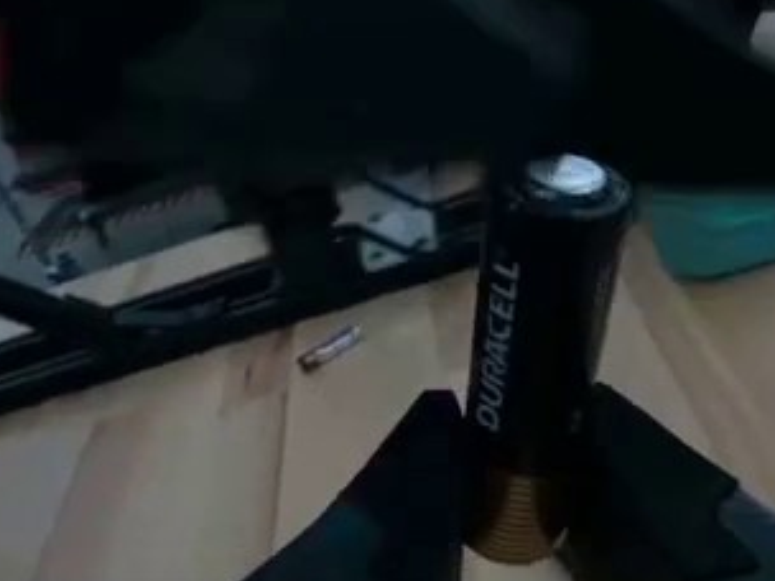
- Say the depth of the battery. I need it in cm. A rough figure will do.
- I'd say 8 centimeters.
- Could a parallel gripper set to 3 centimeters close around the battery? Yes or no?
- yes
